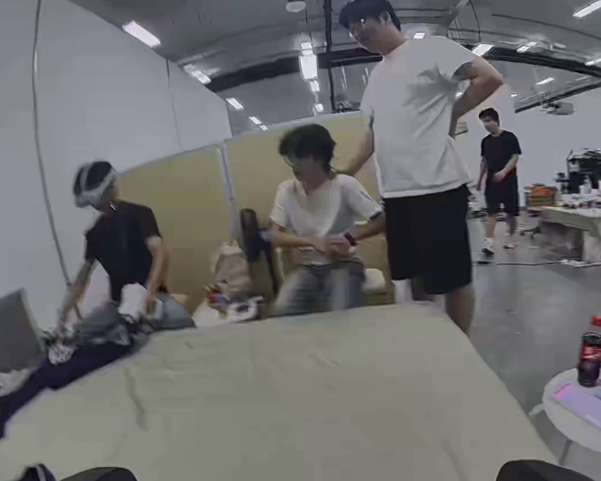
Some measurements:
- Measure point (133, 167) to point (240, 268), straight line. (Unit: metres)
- Around 1.12 meters.
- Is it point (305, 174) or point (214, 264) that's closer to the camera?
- Point (305, 174).
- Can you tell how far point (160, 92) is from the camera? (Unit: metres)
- Around 3.60 meters.
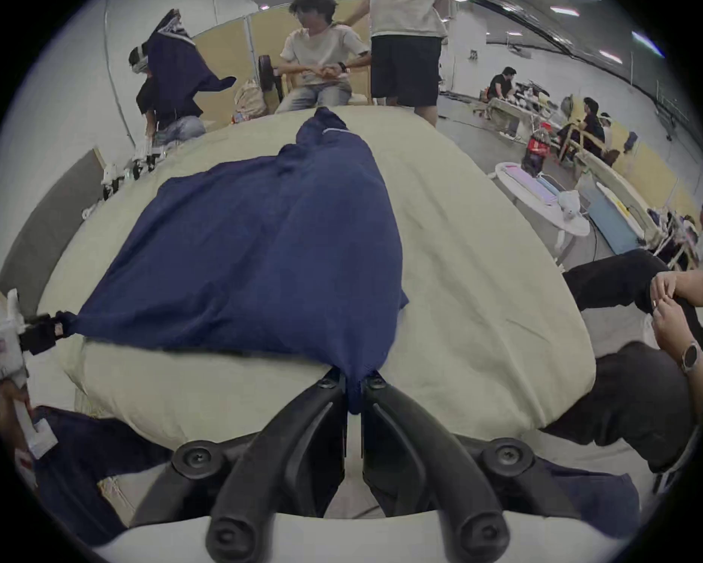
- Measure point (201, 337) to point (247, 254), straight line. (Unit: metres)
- Around 0.09 meters.
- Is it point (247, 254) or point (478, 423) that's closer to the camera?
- Point (478, 423).
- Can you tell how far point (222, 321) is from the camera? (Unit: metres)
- Around 0.16 meters.
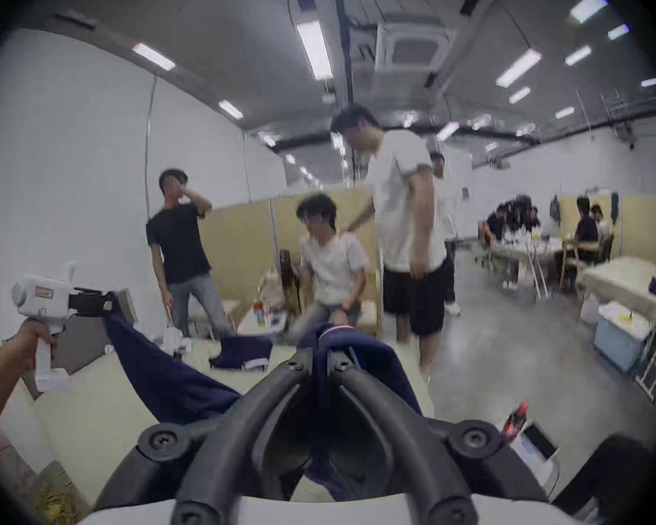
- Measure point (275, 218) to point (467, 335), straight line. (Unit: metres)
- Around 2.16 meters.
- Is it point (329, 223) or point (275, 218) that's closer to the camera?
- Point (329, 223).
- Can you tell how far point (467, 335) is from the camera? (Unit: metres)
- Around 1.68 meters.
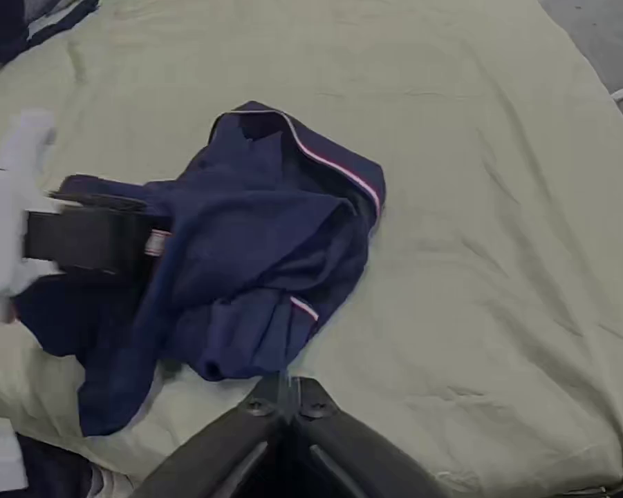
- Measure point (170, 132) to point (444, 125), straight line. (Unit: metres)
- Around 0.33 meters.
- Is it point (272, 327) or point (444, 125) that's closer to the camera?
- Point (272, 327).
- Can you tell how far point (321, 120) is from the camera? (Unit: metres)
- Around 0.43 meters.
